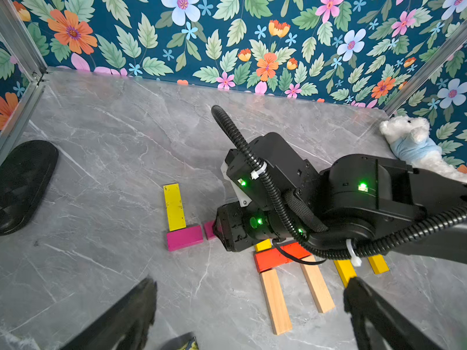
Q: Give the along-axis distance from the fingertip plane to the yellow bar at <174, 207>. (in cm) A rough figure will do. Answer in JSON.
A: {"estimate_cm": 24}
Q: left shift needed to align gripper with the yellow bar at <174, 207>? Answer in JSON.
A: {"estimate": true}
